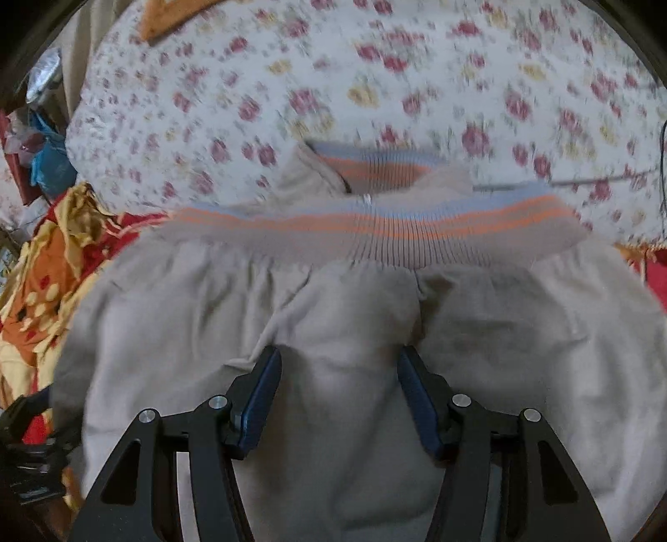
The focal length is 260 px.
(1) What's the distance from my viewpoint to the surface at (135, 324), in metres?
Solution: In this image, the depth of the surface at (135, 324) is roughly 0.114 m.
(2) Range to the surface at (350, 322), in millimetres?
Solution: In camera coordinates, the surface at (350, 322) has a depth of 110 mm.
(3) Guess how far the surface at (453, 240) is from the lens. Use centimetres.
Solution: The distance between the lens and the surface at (453, 240) is 13.9 cm.
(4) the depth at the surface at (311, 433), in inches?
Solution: Measured from the camera, the surface at (311, 433) is 3.5 in away.
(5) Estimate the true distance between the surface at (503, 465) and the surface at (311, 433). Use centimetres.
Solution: The estimated distance from the surface at (311, 433) to the surface at (503, 465) is 7.3 cm.
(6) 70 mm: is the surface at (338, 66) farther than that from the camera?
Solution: yes
